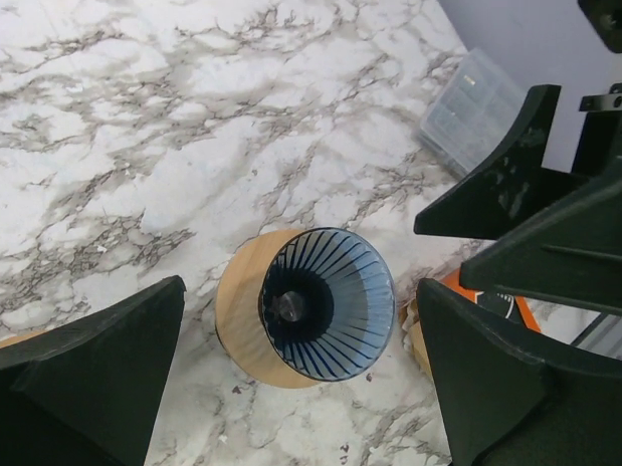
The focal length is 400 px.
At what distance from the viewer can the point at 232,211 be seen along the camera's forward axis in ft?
1.486

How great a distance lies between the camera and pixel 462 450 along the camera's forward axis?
0.103 meters

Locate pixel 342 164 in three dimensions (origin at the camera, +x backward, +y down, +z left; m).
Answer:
(-0.522, -0.091, -0.041)

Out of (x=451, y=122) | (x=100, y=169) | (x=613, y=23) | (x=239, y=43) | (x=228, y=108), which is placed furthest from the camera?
(x=451, y=122)

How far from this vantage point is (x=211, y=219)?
442 mm

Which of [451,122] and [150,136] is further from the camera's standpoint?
[451,122]

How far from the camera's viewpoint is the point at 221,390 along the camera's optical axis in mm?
398

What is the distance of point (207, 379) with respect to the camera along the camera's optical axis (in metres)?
0.396

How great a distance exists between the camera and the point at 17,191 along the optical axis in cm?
38.3

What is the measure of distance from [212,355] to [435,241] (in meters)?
0.327

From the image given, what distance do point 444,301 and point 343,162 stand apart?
42.3 cm

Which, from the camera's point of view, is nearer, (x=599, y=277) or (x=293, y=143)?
(x=599, y=277)

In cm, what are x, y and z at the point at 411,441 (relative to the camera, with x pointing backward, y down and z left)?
(-45.3, 24.4, -11.7)

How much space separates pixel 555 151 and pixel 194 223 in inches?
23.24

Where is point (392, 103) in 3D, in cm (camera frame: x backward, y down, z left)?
(-58.2, -19.1, -12.1)

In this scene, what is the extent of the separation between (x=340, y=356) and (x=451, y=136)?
16.01 inches

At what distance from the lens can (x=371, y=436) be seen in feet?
1.436

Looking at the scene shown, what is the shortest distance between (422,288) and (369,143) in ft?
1.418

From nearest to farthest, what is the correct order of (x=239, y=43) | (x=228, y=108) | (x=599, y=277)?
(x=599, y=277), (x=228, y=108), (x=239, y=43)

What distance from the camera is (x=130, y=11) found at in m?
0.476

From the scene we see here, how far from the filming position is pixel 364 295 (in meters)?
0.282

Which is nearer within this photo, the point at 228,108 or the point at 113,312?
the point at 113,312

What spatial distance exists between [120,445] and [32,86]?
44.7 cm
